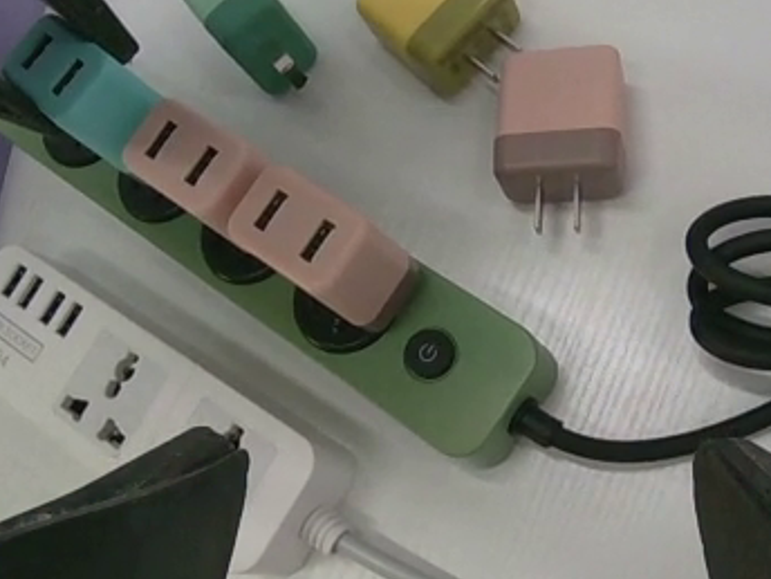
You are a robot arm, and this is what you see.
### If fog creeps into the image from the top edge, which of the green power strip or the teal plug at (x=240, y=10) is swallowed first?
the teal plug

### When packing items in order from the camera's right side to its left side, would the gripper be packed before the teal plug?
yes

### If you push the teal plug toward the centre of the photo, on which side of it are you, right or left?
left

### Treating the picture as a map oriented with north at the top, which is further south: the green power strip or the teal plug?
the green power strip

